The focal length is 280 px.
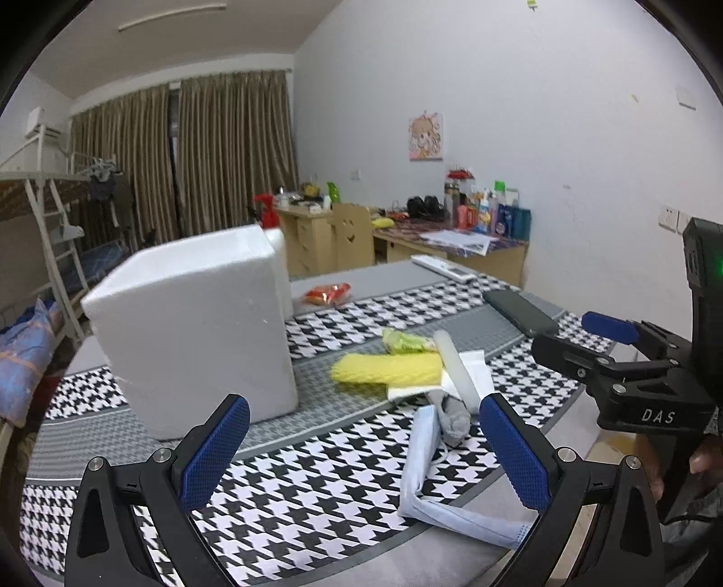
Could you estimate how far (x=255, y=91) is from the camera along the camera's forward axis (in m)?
2.650

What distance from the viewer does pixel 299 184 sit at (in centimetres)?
350.7

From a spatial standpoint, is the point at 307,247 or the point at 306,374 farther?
the point at 307,247

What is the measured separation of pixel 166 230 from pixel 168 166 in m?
0.862

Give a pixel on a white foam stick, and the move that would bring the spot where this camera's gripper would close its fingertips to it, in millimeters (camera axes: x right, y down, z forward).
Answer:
(457, 368), offset (95, 20, 138)

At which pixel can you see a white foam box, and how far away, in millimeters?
(194, 325), 184 millimeters

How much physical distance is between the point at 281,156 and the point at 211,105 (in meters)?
1.304

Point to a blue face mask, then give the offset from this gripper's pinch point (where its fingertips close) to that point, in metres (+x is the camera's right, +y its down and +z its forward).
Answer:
(416, 463), offset (0.035, 0.064, 0.034)

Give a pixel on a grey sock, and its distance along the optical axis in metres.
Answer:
(452,416), 0.226 metres

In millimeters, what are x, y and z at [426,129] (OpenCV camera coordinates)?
(379, -1125, 1392)

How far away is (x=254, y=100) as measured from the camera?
8.894ft

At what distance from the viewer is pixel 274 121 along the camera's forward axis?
9.827 ft

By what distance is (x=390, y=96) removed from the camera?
1.532 meters

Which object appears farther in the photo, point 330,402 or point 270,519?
point 330,402

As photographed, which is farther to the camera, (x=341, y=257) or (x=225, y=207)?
(x=225, y=207)

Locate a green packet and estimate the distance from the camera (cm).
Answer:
(402, 342), 31.6 cm

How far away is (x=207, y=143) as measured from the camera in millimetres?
2673

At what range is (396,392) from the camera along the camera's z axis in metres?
0.258

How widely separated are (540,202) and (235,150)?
3564 millimetres

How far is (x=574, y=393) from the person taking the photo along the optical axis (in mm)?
259

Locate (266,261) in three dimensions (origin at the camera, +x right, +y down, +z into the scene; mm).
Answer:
(-71, -38, 191)

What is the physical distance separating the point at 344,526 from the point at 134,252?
13.228ft

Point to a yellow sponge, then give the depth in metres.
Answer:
(389, 368), 0.279 metres
